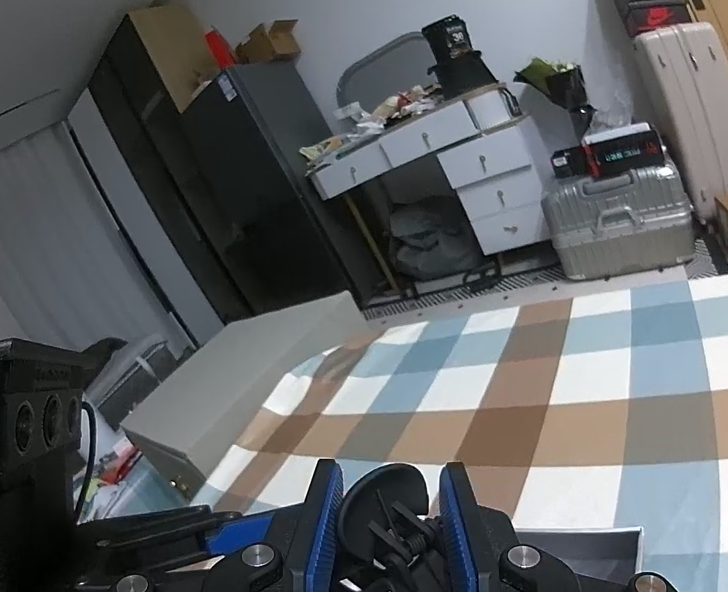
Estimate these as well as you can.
Question: Which is nearer to the camera, would you say: the surface at 475,333 or the surface at 203,65?
Answer: The surface at 475,333

Question: Which is nearer to the camera, would you say: the surface at 448,484 or the surface at 522,7?
Answer: The surface at 448,484

Question: Less than 11 feet from the camera: is that where the surface at 546,161 is?
Answer: Yes

